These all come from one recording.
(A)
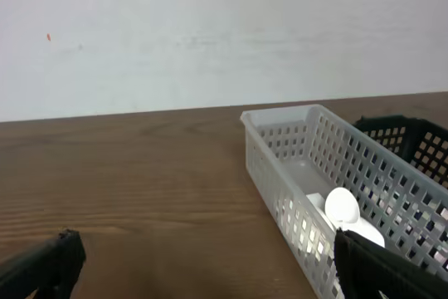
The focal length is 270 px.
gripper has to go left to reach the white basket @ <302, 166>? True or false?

False

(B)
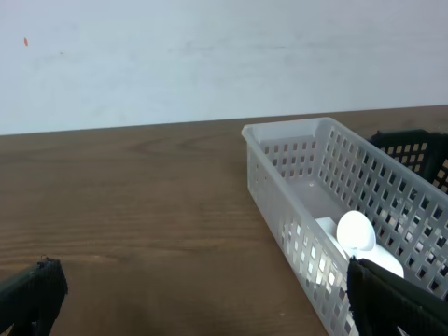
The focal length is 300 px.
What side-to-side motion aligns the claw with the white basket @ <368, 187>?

Right 18.3 cm

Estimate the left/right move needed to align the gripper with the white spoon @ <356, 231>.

Right 15.4 cm

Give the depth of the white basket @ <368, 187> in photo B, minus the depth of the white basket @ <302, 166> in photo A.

-9.0 cm

